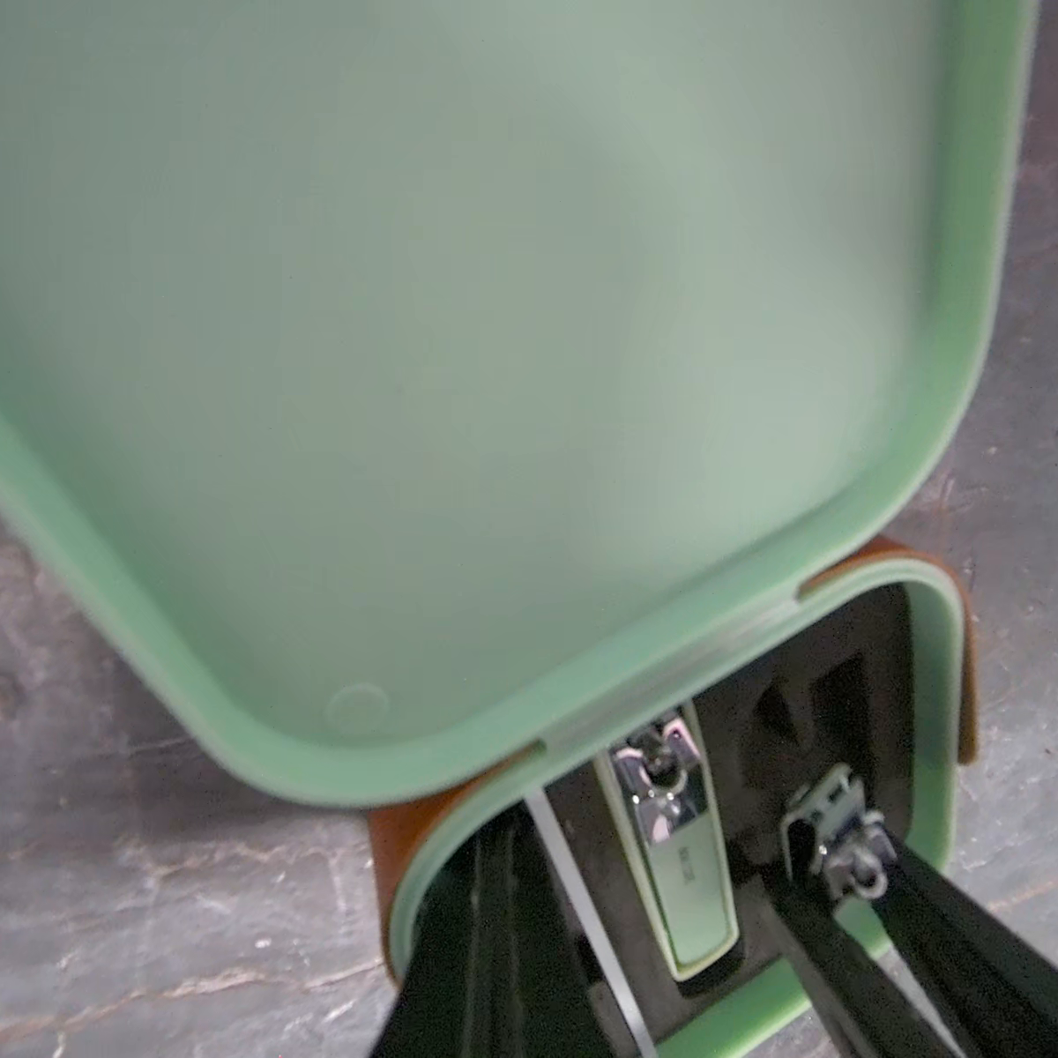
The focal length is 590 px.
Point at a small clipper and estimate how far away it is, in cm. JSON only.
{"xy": [652, 773], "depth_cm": 10.2}
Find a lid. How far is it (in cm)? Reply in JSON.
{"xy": [435, 339], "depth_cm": 6.7}
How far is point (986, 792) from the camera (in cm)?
16.7
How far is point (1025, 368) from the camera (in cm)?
11.1
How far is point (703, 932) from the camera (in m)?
0.126
